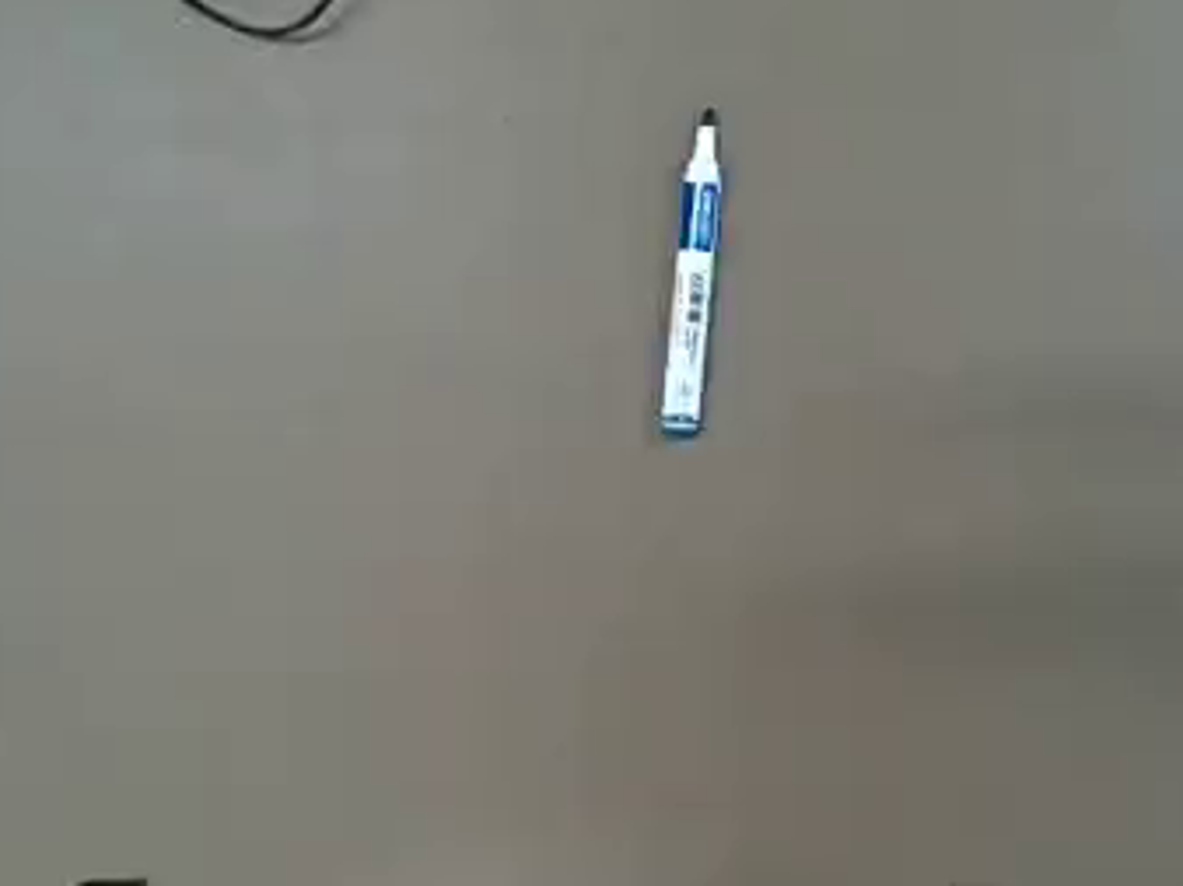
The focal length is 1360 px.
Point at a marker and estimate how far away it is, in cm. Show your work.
Position in the image: (705, 183)
Opposite edges: (679, 433), (710, 109)
Span in the image = √((710 - 679)² + (433 - 109)²) = 325 px
Physical span ≈ 13.6 cm
Distance from the camera = focal length × physical span / span in the image = 1360 × 13.6 / 325 = 56.9 cm
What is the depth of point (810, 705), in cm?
60.5
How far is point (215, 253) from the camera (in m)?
0.58
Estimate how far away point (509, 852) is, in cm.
61.8
